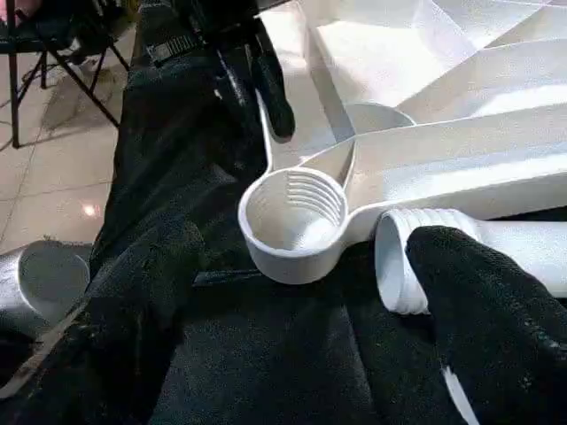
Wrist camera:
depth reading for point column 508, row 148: 22.2 cm
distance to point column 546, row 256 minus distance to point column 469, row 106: -11.0 cm
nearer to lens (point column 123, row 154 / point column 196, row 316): point column 196, row 316
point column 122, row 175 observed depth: 25.1 cm
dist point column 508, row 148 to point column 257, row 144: 17.0 cm
